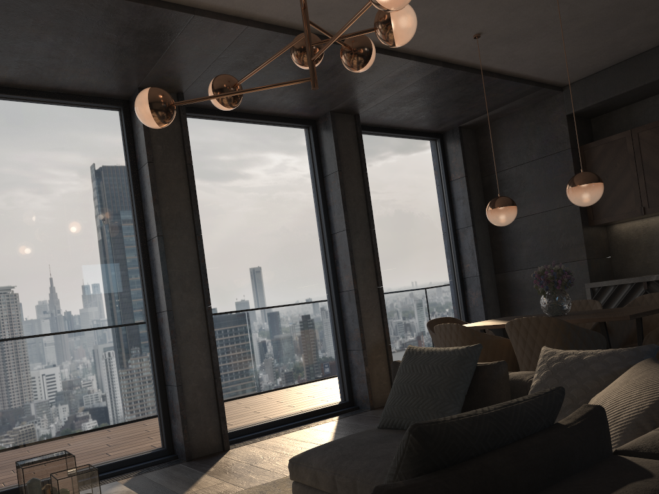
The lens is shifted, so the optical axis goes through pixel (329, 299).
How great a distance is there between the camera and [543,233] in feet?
21.0

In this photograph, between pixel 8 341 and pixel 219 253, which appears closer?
pixel 8 341

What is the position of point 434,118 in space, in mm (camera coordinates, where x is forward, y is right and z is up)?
(6346, 1168, 2023)

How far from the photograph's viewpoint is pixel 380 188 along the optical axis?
20.9 feet

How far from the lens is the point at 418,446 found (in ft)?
3.82

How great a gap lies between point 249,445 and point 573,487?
3826mm

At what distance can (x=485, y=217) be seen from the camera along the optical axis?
6974mm

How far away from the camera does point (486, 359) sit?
3850mm

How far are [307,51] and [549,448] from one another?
206cm

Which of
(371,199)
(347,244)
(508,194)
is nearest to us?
(347,244)

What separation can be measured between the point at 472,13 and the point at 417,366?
9.21 feet

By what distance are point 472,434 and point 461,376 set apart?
152cm

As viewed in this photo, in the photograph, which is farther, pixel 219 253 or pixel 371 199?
pixel 371 199

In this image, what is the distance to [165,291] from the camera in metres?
4.51

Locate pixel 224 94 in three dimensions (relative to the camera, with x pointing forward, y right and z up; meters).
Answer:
(2.67, -0.49, 0.96)

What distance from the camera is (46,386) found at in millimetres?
4225

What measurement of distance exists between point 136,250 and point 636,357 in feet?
12.4

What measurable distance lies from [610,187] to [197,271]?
426 cm

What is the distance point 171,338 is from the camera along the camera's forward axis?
14.8ft

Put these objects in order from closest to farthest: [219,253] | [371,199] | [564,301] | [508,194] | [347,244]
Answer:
[564,301] → [219,253] → [347,244] → [371,199] → [508,194]

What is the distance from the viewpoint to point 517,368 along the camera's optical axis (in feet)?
12.9

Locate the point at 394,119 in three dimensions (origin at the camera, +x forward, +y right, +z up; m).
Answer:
(6.21, 0.71, 1.96)

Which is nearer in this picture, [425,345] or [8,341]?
[8,341]
